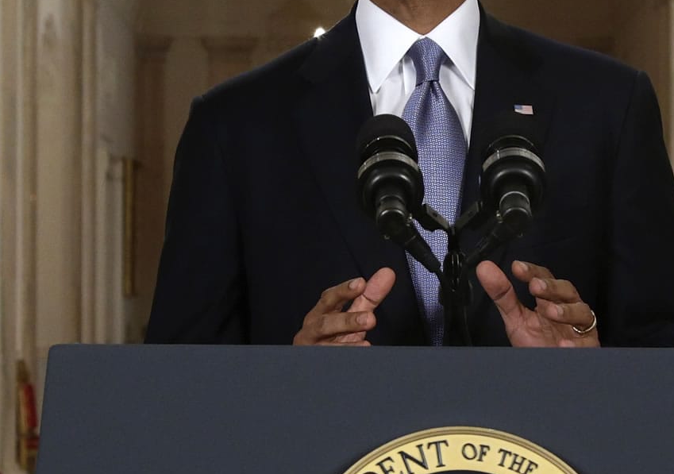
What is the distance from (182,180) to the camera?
6.66ft

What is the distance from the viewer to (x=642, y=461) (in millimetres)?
1303

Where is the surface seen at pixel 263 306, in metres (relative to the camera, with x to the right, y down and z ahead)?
(-0.09, 0.08, 1.99)

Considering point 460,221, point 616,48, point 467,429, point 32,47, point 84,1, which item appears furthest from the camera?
point 616,48

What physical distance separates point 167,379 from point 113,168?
19.4 metres

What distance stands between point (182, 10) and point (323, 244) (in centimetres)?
2078

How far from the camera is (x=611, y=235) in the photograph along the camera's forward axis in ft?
6.56

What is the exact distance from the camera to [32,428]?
1327 centimetres

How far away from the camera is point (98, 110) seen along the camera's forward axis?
18.1m

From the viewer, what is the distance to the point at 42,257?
1582 cm

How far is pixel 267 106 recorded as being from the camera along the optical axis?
2059 millimetres

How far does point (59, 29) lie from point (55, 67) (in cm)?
37

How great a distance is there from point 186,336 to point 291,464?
2.11 feet

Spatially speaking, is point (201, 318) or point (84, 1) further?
point (84, 1)

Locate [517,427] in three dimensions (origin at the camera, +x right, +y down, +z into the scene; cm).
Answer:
(14, 15, 130)

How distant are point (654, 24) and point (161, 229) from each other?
25.3 feet

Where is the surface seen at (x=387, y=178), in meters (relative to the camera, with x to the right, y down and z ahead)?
(0.05, -0.05, 1.50)

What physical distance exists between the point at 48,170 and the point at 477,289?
48.4ft

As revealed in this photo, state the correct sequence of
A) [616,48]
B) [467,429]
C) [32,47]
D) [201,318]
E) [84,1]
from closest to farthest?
[467,429], [201,318], [32,47], [84,1], [616,48]

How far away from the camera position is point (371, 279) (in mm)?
1540

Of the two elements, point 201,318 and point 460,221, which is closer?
point 460,221

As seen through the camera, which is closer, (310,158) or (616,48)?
(310,158)

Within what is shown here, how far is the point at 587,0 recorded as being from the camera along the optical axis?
21.9m
